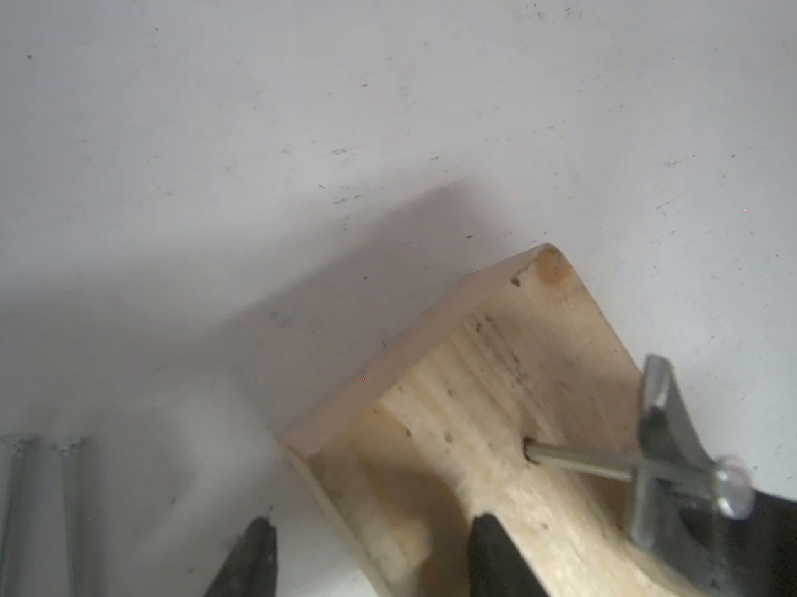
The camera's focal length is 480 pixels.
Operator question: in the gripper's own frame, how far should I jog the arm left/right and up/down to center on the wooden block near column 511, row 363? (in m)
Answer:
right: 0.032 / up: 0.021
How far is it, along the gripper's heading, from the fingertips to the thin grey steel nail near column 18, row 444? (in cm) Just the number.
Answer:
1.6
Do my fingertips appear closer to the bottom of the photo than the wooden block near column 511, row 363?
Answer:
yes
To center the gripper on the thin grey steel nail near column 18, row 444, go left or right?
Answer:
left
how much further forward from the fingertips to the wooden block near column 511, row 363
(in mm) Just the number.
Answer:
25
